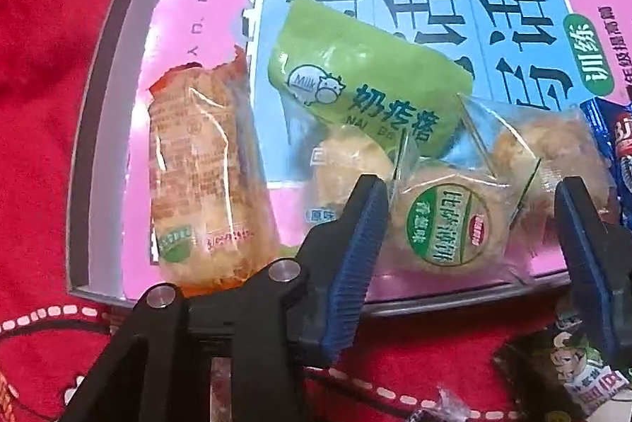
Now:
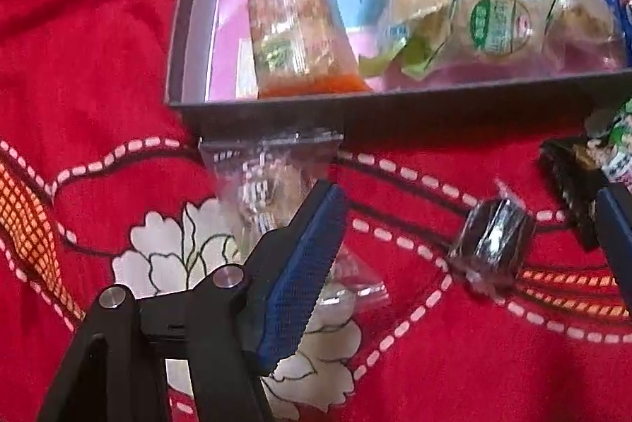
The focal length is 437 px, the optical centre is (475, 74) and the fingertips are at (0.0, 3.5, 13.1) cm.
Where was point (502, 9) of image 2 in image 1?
[452, 204]
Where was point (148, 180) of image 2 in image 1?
[71, 349]
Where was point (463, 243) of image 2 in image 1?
out of view
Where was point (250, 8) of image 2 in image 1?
[152, 168]
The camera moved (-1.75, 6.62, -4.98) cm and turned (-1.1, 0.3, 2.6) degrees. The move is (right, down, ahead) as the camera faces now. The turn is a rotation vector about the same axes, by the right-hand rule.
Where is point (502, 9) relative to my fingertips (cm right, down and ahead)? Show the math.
Match in image 1: (452, 204)
Lens distortion: small
With the camera's turn undone = (452, 204) rotated by (1.1, -0.3, -2.6) degrees = (456, 196)
Shift in y = 196 - 9 = 187 px
Pixels from centre = 196 - 74 = 122 px
Depth = (focal length · move down - pixels from centre · move ahead) / shift = (437 · 6.62 - 122 · (-4.98)) / 187 = (2892.94 - (-607.56)) / 187 = 3500.5 / 187 = 18.7 cm
Right of the camera = (x - centre x) · depth / focal length = (502 - 475) · 18.7 / 437 = 1.2 cm
Down from the camera = (y - centre y) · depth / focal length = (9 - 74) · 18.7 / 437 = -2.8 cm
Offset = (right, down, depth) - fingertips = (1.2, -2.8, 18.7) - (0.0, 3.5, 13.1) = (1.2, -6.3, 5.6) cm
Between the fingers? no
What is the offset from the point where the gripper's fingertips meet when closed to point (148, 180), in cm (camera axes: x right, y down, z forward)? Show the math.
Match in image 1: (71, 349)
Lens distortion: too large to triangulate
Depth by eye ≈ 13.6 cm
Right of the camera ≈ -13.2 cm
Down from the camera ≈ 4.3 cm
Offset = (right, down, depth) - fingertips = (-13.2, 4.3, 13.6) - (0.0, 3.5, 13.1) = (-13.2, 0.8, 0.5) cm
Between the fingers? no
